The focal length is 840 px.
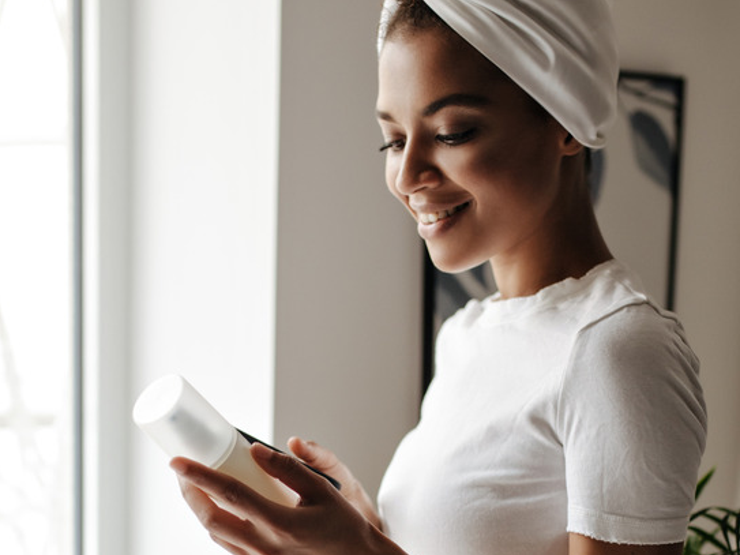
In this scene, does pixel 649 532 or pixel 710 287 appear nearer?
pixel 649 532

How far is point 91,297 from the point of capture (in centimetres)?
105

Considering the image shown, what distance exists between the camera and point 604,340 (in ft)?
1.83

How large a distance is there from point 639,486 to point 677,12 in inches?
34.1

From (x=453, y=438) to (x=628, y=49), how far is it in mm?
710

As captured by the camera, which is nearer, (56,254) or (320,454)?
(320,454)

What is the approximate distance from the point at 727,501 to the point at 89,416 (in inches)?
38.6

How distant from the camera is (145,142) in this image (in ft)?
3.37

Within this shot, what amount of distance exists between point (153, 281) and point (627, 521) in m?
0.67

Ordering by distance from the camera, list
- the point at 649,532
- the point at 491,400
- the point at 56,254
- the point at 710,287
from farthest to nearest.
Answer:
the point at 710,287
the point at 56,254
the point at 491,400
the point at 649,532

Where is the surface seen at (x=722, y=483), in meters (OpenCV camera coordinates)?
(0.55, 0.32, 1.34)

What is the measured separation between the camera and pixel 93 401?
41.9 inches

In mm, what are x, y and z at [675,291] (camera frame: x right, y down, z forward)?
(450, 20, 1255)

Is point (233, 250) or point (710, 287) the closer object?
point (233, 250)

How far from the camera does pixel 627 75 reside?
1146mm

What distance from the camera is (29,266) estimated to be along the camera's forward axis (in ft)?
3.50

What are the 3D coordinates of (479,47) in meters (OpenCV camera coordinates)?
(0.07, -0.16, 0.57)

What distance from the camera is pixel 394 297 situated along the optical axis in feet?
3.03

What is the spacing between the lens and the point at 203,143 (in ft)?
3.02

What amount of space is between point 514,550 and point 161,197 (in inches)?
23.4

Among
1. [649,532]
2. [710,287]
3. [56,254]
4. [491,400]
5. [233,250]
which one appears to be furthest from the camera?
[710,287]

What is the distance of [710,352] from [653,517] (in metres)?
0.85

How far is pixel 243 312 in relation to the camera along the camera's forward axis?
2.88ft
